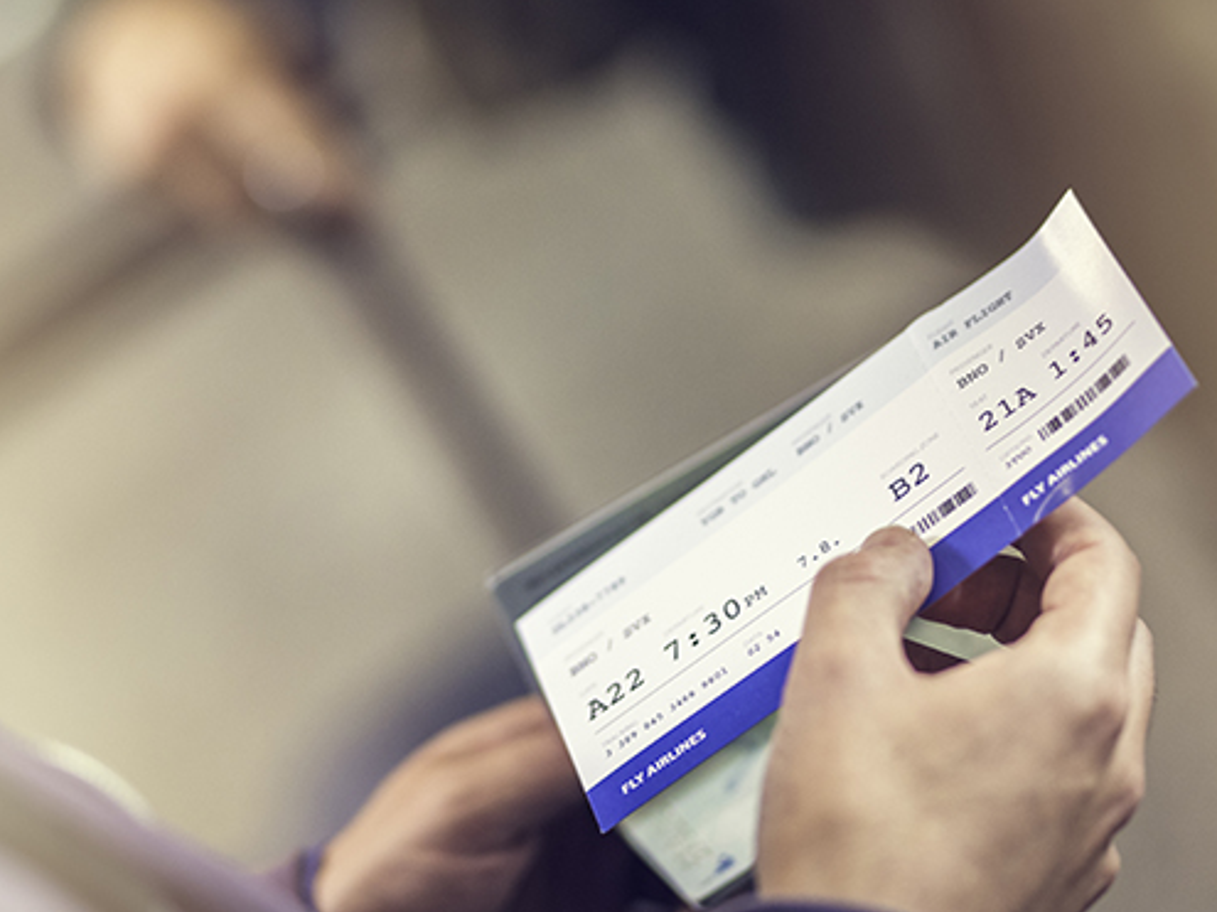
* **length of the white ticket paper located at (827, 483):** 0.185 m
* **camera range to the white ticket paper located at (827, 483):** 0.396 m
